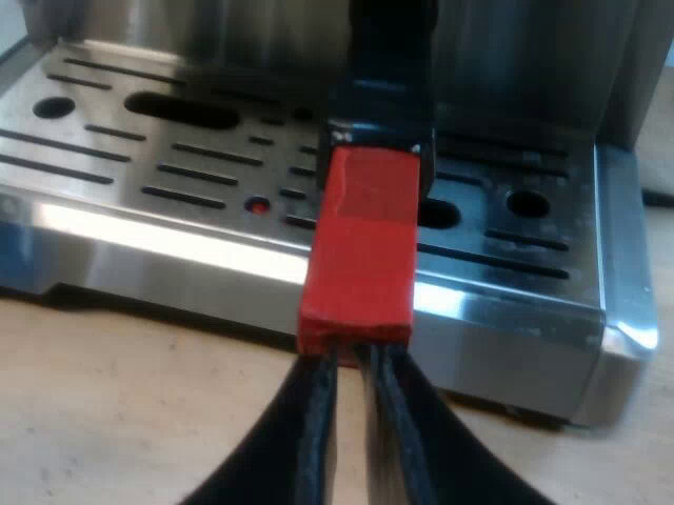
**Question:** Answer this for the image: the point at (580,220) closer to the camera than the point at (134,107)? (yes/no)
**Answer:** Yes

**Question:** Is the distance from the camera to the point at (118,24) smaller than the distance from the camera to the steel drip tray at (158,226)? (yes/no)
**Answer:** No

